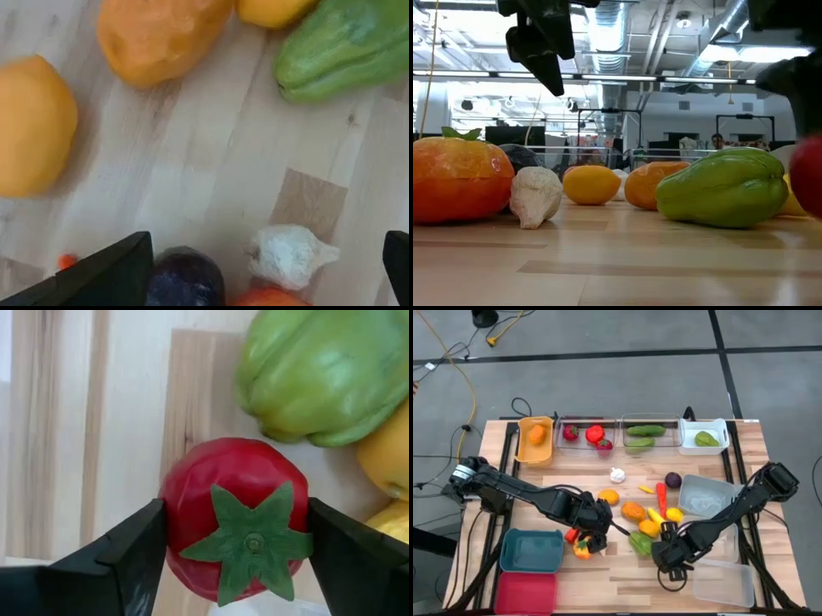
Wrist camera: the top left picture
### Looking at this photo, what's the depth of the white garlic located at 289,255? Round it. Tell me briefly.
Depth: 20 cm.

### Tell me how wide the white garlic located at 289,255 is. Round it. Tell me briefly.
Roughly 5 cm.

